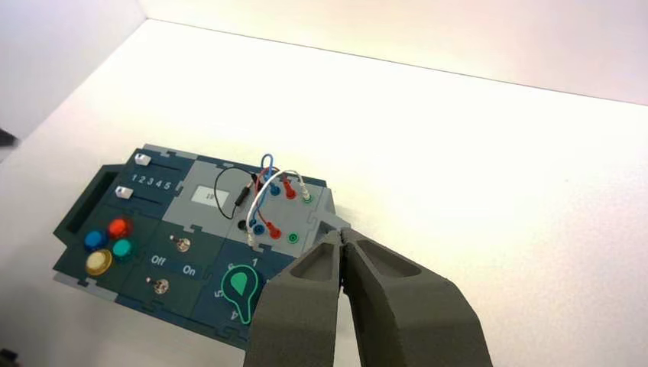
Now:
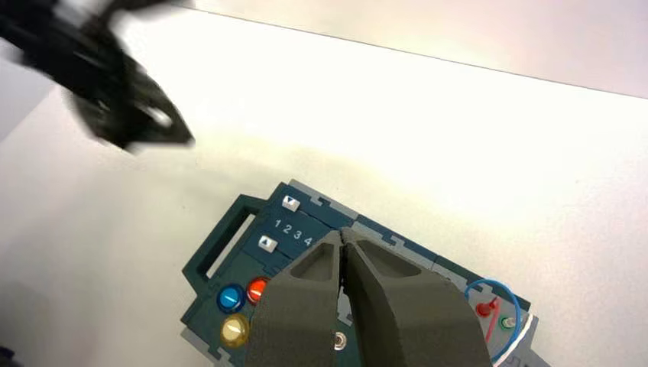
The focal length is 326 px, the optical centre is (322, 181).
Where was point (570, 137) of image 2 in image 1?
[565, 142]
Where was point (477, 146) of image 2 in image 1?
[476, 151]
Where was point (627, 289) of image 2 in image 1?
[627, 287]
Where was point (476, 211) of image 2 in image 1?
[476, 213]
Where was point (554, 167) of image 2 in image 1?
[551, 170]
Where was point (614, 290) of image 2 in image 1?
[614, 288]
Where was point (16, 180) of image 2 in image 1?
[28, 186]
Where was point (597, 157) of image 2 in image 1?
[592, 161]
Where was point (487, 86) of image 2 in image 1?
[483, 95]
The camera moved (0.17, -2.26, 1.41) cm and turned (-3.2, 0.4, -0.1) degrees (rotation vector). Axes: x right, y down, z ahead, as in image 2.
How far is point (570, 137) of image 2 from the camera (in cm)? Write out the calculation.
Match in image 1: (565, 142)
Lens distortion: small
With the camera's turn undone = (565, 142) rotated by (3.2, -0.4, 0.1) degrees = (564, 124)
Parallax in y = 124 − 137 = -13 px
Pixels from centre = 124 − 181 = -57 px
Depth = (focal length × move down − pixels from centre × move ahead) ÷ parallax = (326 × (-2.26) − (-57) × 1.41) ÷ (-13) = (-736.76 − (-80.37)) ÷ (-13) = -656.39 ÷ (-13) = 50.5 cm
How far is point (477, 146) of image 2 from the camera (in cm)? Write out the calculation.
Match in image 1: (476, 151)
Lens distortion: small
With the camera's turn undone = (476, 151) rotated by (3.2, -0.4, 0.1) degrees = (474, 133)
Parallax in y = 133 − 146 = -13 px
Pixels from centre = 133 − 181 = -48 px
Depth = (focal length × move down − pixels from centre × move ahead) ÷ parallax = (326 × (-2.26) − (-48) × 1.41) ÷ (-13) = (-736.76 − (-67.68)) ÷ (-13) = -669.08 ÷ (-13) = 51.5 cm
